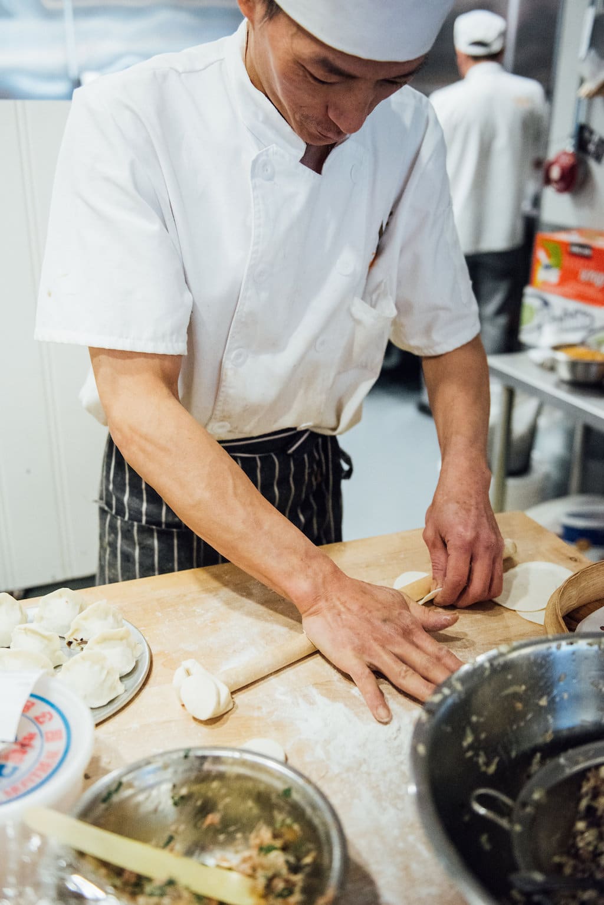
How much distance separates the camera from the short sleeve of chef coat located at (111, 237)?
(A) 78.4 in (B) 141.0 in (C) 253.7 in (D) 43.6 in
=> D
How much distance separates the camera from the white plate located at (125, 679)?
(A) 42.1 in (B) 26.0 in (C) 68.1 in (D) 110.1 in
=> A
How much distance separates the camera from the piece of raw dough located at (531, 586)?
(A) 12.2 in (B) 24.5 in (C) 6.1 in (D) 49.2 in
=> D
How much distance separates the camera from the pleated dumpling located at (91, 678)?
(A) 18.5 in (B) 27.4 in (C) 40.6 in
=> C
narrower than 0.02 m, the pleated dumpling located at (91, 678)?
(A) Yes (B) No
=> B
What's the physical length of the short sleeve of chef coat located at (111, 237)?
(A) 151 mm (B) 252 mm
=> B
